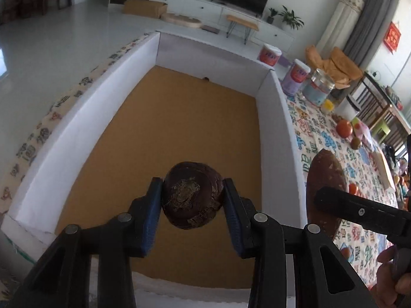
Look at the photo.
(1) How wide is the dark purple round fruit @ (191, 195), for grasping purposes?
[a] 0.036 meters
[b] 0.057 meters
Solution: [a]
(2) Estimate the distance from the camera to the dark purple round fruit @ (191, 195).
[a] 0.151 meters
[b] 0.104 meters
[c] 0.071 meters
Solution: [b]
